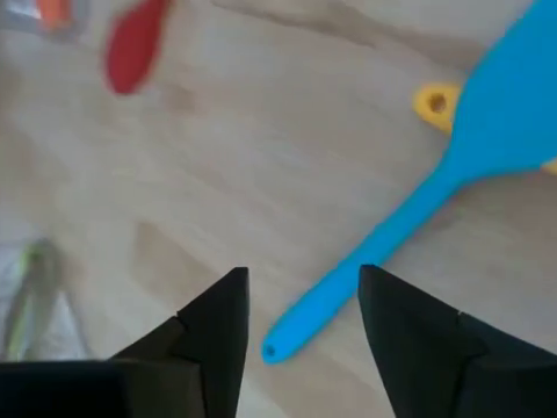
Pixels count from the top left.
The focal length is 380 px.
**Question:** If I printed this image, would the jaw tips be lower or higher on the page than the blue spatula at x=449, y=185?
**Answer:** lower

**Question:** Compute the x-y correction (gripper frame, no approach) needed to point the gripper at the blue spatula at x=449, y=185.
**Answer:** right by 5.3 cm, up by 2.0 cm

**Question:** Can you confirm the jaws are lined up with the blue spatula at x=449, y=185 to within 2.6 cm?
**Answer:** no

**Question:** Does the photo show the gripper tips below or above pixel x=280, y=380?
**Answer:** above

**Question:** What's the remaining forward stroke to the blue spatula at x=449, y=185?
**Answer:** 2.9 cm

